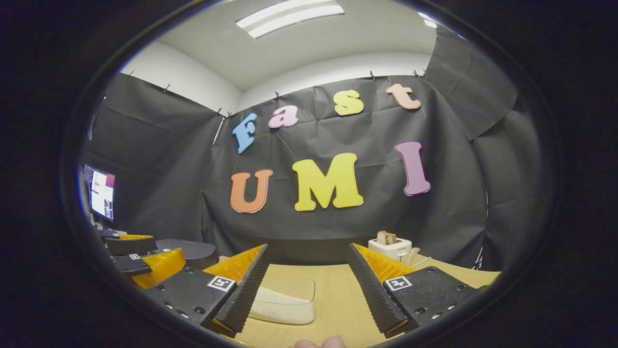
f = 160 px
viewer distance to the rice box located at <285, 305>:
35.6 cm
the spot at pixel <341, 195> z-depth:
76.8 cm
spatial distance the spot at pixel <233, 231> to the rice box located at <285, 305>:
69.9 cm
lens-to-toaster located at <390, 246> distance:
49.7 cm
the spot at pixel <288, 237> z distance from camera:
80.1 cm
